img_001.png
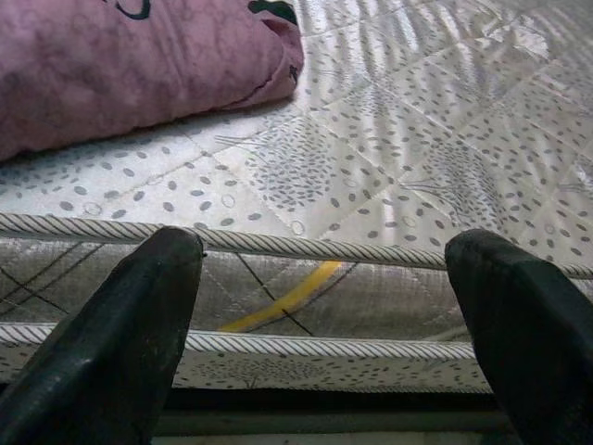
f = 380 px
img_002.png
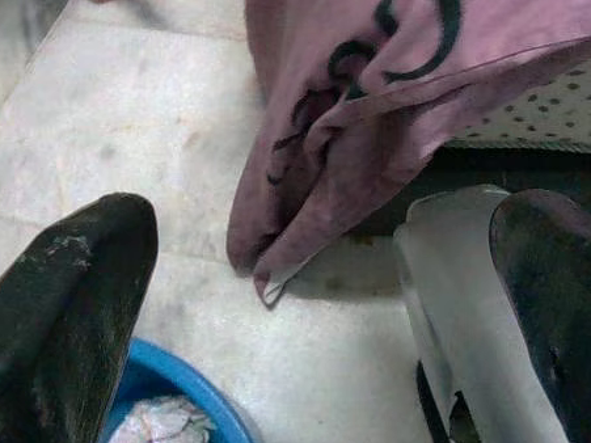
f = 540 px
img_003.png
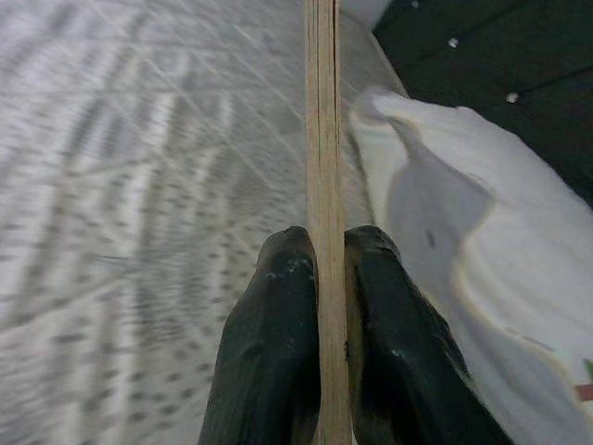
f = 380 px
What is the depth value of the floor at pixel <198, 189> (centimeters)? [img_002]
64.9cm or so.

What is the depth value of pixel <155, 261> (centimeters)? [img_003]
30.0cm, roughly.

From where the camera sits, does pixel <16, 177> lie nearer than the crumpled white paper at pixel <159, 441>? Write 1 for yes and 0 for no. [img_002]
0

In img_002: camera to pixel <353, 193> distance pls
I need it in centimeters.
Pixel <353, 193> sits about 32.9cm away.

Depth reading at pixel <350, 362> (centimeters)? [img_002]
Its depth is about 57.2cm.

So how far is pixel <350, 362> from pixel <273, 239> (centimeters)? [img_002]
~18.0cm

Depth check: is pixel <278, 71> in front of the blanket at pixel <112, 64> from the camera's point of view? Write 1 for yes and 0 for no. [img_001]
0

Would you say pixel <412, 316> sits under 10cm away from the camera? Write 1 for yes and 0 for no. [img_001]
0

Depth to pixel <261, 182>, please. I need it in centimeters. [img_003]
I'd say 43.8cm.

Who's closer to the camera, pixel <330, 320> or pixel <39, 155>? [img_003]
Pixel <330, 320>, by the look of it.

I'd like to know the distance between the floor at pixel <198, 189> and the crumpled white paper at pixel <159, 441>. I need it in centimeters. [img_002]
The distance is about 28.0cm.

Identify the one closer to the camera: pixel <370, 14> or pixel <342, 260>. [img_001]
pixel <342, 260>

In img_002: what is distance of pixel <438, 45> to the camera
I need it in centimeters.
The depth is 19.7cm.

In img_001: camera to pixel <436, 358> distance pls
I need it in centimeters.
28.4cm from the camera.

